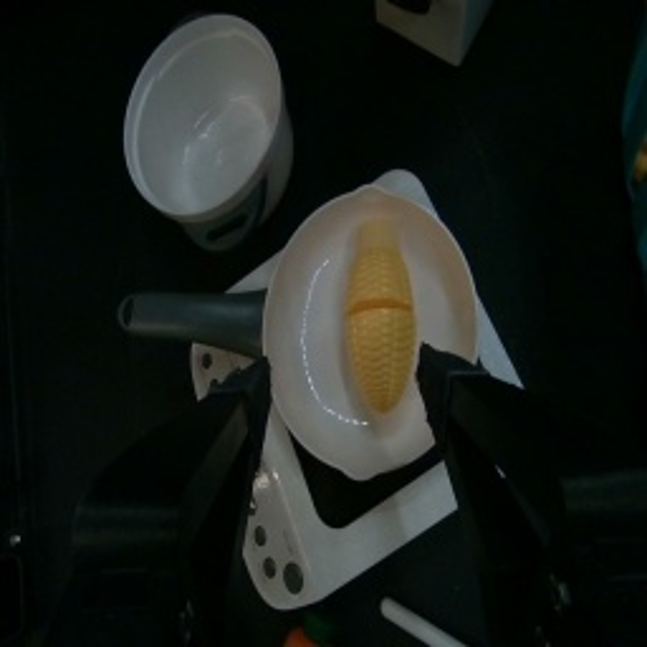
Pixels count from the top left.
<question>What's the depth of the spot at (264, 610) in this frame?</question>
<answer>9.8 inches</answer>
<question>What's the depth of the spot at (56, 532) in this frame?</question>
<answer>11.4 inches</answer>
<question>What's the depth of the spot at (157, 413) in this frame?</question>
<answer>11.5 inches</answer>
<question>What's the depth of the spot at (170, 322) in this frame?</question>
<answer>10.0 inches</answer>
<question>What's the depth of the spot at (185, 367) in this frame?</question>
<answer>11.6 inches</answer>
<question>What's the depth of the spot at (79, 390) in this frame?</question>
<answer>12.2 inches</answer>
